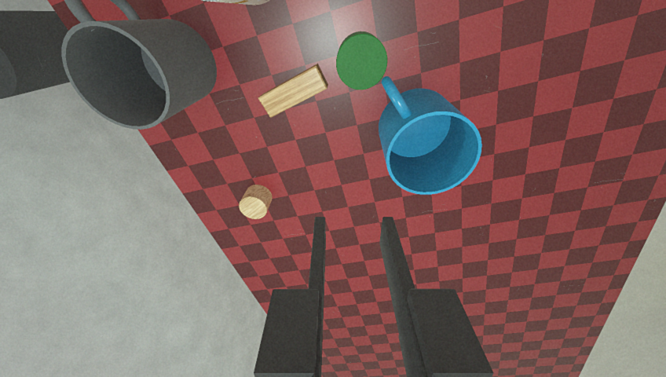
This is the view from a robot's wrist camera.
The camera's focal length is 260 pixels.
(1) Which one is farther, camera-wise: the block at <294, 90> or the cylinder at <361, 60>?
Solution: block
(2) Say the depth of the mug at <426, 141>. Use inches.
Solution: 13.3
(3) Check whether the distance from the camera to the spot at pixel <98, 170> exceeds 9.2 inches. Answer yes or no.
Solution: Yes.
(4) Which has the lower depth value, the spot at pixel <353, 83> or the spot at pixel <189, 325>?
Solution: spot at pixel <353, 83>
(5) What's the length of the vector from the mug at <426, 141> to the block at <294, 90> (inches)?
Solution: 6.9
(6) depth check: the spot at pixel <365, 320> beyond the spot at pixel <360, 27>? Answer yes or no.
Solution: Yes.
